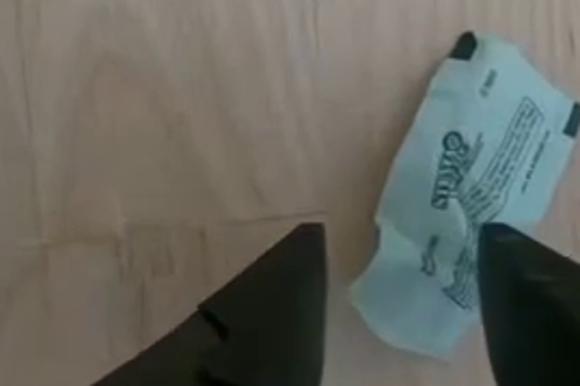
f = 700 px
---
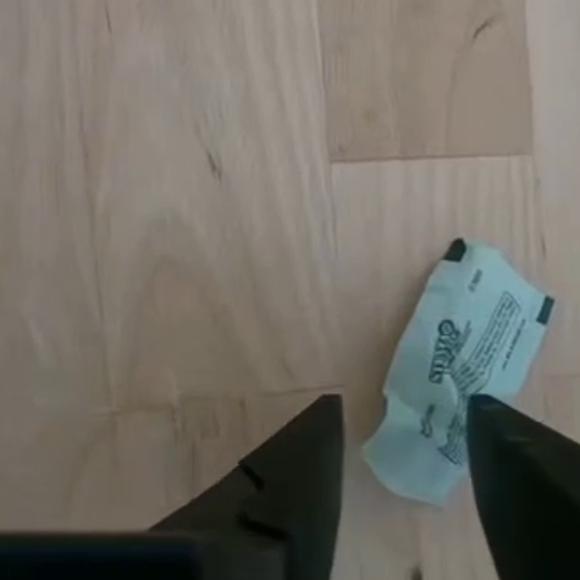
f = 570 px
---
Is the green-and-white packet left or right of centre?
right

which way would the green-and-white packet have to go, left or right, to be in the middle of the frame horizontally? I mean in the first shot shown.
left

